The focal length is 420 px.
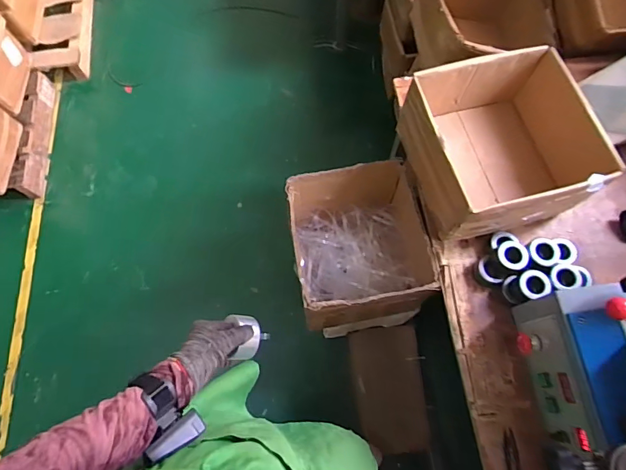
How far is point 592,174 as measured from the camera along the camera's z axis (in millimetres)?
755

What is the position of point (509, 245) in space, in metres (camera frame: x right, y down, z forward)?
(0.393, 0.021, 0.833)

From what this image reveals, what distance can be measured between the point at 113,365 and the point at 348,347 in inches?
31.49

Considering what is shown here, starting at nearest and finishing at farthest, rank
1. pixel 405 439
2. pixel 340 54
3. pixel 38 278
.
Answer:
pixel 405 439
pixel 38 278
pixel 340 54

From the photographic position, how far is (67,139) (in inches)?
67.66

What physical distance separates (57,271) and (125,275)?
25.6cm

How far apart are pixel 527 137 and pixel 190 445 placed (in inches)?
34.29

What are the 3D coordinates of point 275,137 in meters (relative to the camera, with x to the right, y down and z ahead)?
(-0.152, -0.401, 1.700)

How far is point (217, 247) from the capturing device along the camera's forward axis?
1.45 meters

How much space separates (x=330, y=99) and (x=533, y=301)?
139.8 cm

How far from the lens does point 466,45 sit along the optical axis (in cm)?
102.6

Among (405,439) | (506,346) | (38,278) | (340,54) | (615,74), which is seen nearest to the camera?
(506,346)

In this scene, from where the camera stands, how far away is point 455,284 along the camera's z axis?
86.3 centimetres

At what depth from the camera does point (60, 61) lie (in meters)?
1.74

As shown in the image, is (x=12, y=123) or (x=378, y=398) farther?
(x=12, y=123)

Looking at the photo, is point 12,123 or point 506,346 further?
point 12,123

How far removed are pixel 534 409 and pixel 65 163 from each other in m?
1.78

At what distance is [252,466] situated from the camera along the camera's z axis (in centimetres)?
46.4

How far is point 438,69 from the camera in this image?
83.9 cm

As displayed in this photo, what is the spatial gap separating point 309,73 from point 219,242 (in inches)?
32.72

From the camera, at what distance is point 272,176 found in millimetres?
1655

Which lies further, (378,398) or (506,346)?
(378,398)

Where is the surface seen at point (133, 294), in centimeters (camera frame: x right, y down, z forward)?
(-64.5, 21.5, 149.0)
